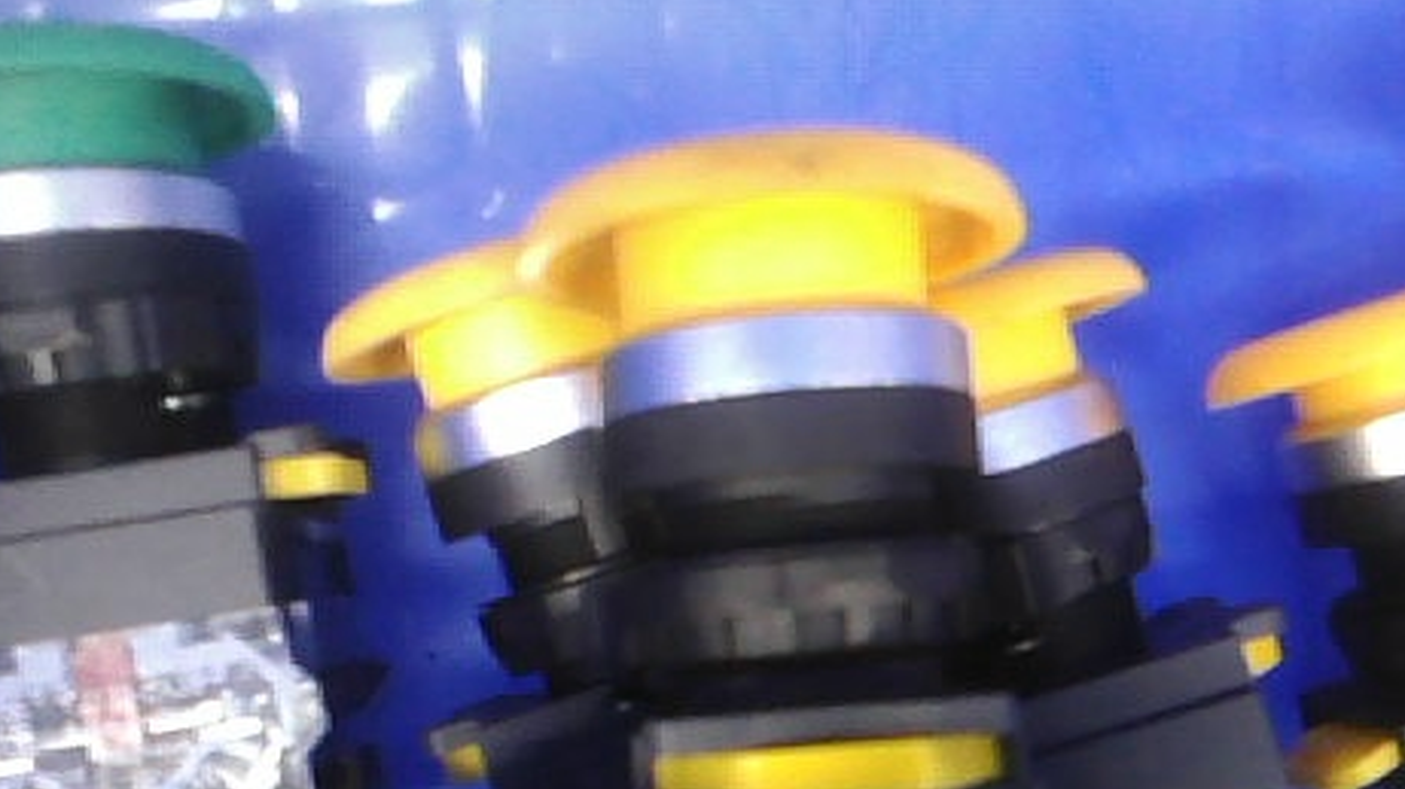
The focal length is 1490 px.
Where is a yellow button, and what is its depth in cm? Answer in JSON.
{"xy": [1022, 306], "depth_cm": 13.1}
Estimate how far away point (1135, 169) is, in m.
0.16
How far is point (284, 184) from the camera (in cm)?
16.3
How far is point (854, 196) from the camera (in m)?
0.10
